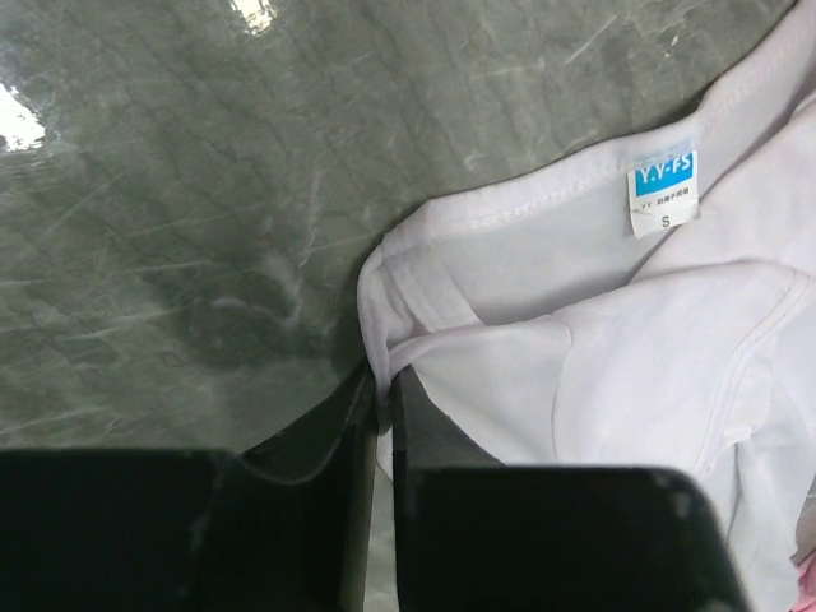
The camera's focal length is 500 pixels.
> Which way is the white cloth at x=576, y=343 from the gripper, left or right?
right
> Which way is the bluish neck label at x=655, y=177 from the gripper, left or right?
right
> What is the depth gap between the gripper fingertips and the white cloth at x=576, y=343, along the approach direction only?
3.2 cm
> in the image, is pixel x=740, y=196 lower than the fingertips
no
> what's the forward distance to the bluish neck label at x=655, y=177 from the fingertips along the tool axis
6.3 cm
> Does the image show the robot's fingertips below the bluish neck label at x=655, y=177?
yes
